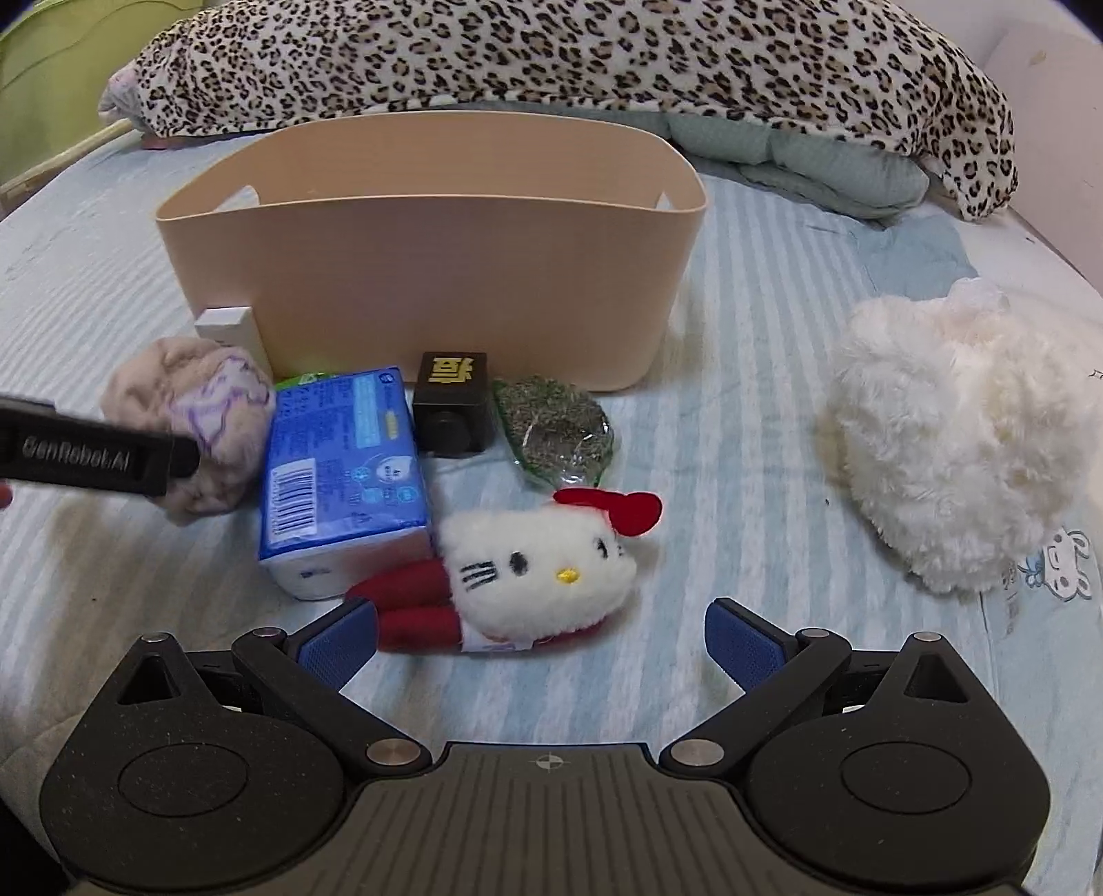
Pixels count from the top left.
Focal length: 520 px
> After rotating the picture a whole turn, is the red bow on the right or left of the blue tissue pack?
Right
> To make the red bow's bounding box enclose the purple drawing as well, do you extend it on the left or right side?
Left
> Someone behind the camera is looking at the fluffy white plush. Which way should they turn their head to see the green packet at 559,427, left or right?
Left
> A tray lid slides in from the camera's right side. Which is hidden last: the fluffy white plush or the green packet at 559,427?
The green packet
